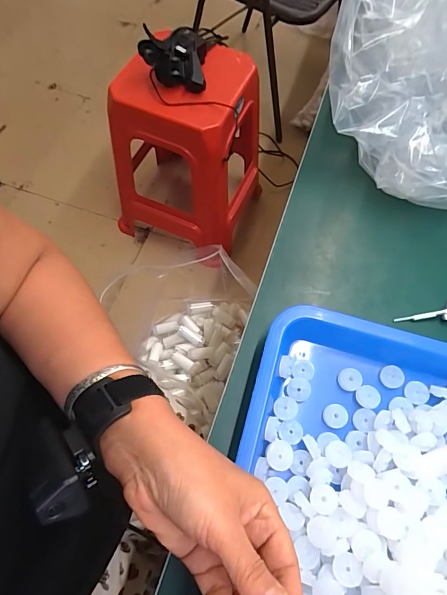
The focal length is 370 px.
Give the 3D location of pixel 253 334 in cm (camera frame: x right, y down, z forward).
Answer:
(2.9, 3.7, 35.7)

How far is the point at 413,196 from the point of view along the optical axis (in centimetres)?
41.1

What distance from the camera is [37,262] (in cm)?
30.9

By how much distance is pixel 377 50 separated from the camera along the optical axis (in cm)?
39.5

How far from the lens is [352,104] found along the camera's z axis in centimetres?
41.0

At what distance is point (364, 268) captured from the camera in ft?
1.300

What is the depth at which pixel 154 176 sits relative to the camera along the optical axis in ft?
4.698

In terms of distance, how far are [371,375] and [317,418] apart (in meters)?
0.068

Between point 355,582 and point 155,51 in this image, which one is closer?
point 355,582

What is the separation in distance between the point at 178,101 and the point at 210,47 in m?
0.219

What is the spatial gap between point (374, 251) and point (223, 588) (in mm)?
336

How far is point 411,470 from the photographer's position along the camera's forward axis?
11.32 inches

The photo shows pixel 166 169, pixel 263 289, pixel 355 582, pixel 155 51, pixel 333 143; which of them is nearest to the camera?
pixel 355 582

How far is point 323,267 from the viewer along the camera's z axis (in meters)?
0.395

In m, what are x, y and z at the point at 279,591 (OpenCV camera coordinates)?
(0.031, 0.162, 0.193)

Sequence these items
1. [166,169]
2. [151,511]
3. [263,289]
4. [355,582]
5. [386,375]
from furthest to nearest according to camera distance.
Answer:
[166,169], [263,289], [386,375], [355,582], [151,511]

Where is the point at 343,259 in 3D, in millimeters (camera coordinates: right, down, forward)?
(129, -39, 401)

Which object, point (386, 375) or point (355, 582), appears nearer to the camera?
point (355, 582)

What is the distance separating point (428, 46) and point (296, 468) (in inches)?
18.18

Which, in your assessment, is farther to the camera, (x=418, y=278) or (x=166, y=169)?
(x=166, y=169)

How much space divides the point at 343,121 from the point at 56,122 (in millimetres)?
1543

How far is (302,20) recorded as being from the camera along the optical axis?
1.254 meters

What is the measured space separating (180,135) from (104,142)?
0.744 metres
